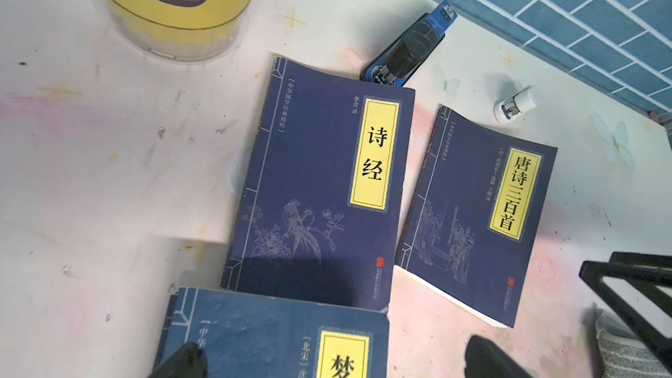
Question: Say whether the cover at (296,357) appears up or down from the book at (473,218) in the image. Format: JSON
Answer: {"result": "down"}

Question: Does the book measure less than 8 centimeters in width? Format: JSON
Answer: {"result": false}

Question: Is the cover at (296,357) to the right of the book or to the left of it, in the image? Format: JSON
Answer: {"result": "left"}

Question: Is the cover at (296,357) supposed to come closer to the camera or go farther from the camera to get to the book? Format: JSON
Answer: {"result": "farther"}

